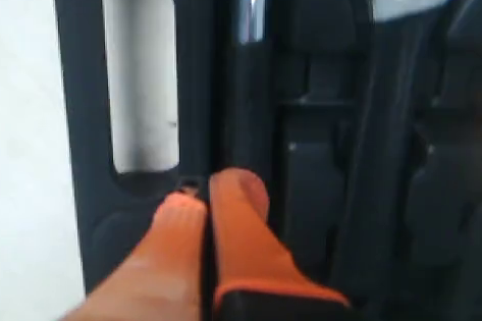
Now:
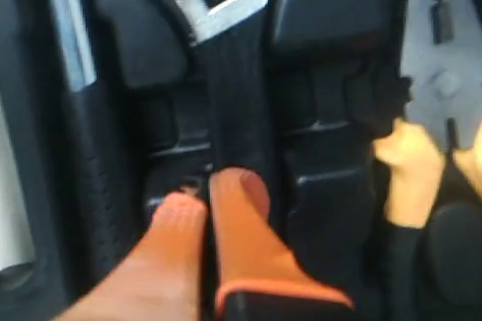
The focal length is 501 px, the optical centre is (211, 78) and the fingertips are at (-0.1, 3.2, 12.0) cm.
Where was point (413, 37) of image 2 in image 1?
out of view
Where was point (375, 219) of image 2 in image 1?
[480, 187]
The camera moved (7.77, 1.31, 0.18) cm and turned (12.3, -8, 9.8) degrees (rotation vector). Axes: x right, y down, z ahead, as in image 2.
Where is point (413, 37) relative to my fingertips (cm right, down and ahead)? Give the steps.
In image 1: out of view, so can't triangulate
Depth by eye ≈ 14.5 cm
Right of the camera = (x − centre x) × depth ÷ focal length = (413 − 211) × 14.5 ÷ 501 = 5.8 cm
Down from the camera = (y − centre y) × depth ÷ focal length = (37 − 78) × 14.5 ÷ 501 = -1.2 cm
Offset = (right, down, depth) − fingertips = (5.8, -1.2, 14.5) − (-0.1, 3.2, 12.0) = (5.9, -4.4, 2.5) cm
Would closing now pinch that exact spot? no
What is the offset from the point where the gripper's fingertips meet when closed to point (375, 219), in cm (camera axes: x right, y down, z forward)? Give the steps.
In image 1: (480, 187)
Lens distortion: small
With the camera's turn undone = (480, 187) rotated by (-12.3, 8, -9.8) degrees = (629, 260)
Disparity in x = 629 − 375 = 254 px
Pixels from centre = 629 − 211 = 418 px
Depth = (focal length × move right − pixels from centre × move ahead) ÷ disparity = (501 × 7.77 − 418 × 0.18) ÷ 254 = (3892.77 − 75.24) ÷ 254 = 3817.53 ÷ 254 = 15.0 cm
Right of the camera = (x − centre x) × depth ÷ focal length = (375 − 211) × 15.0 ÷ 501 = 4.9 cm
Down from the camera = (y − centre y) × depth ÷ focal length = (219 − 78) × 15.0 ÷ 501 = 4.2 cm
Offset = (right, down, depth) − fingertips = (4.9, 4.2, 15.0) − (-0.1, 3.2, 12.0) = (5.0, 1.0, 3.0) cm
Would closing now pinch that exact spot? no
